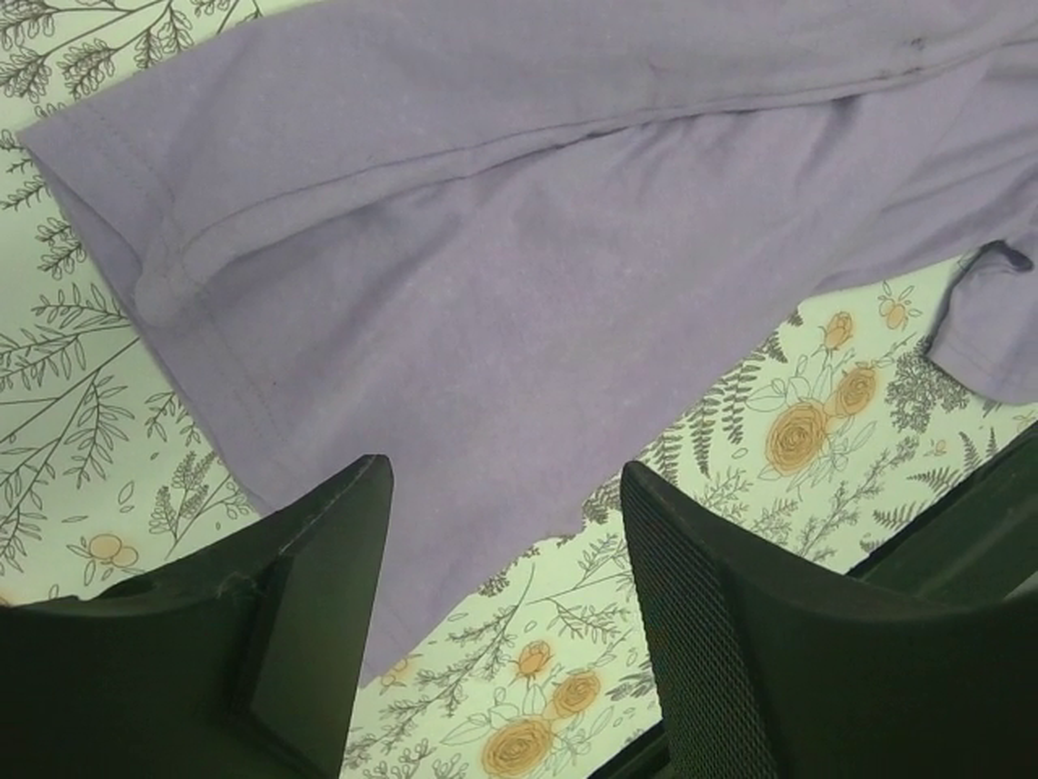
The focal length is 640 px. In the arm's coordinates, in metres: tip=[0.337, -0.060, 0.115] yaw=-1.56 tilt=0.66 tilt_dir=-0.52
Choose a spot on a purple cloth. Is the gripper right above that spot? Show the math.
Purple cloth: at (463, 239)
Spot straight below the gripper: (405, 364)
Offset right in the image ≈ 0.021 m
Offset up in the image ≈ 0.046 m
Image right, in the arm's axes = (cos(yaw), sin(yaw)) = (cos(-1.56), sin(-1.56)) = (0.011, -1.000)
Image up, in the arm's axes = (-sin(yaw), cos(yaw)) = (1.000, 0.011)
Move = offset right × image right + offset up × image up = 0.021 × (0.011, -1.000) + 0.046 × (1.000, 0.011) = (0.046, -0.020) m
Goal = tip + move = (0.337, -0.060) + (0.046, -0.020) = (0.383, -0.080) m
Length of the move = √(0.046² + (-0.020)²) = 0.050 m
Lined up (within 0.02 m)? 0.050 ≥ 0.02, so no
